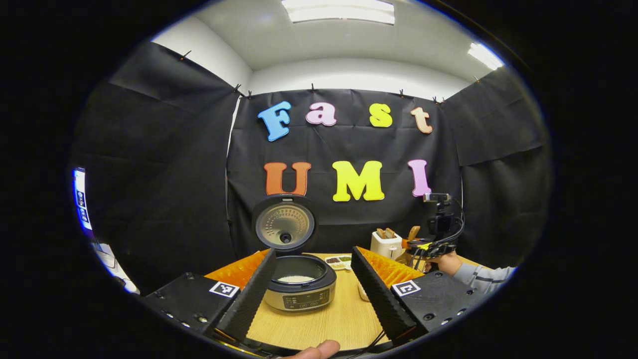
What's the depth to the spot at (405, 94) in metres? Approx. 1.101 meters
What's the depth to the spot at (249, 224) in metres? Approx. 0.929 meters
What's the depth to the spot at (406, 124) in metres? Approx. 0.983 meters
What's the depth to the spot at (404, 189) in metres? Approx. 0.893 meters
What's the depth to the spot at (424, 182) in metres? Approx. 0.873 meters
What's the depth to the spot at (389, 91) in metres? Approx. 1.113 meters
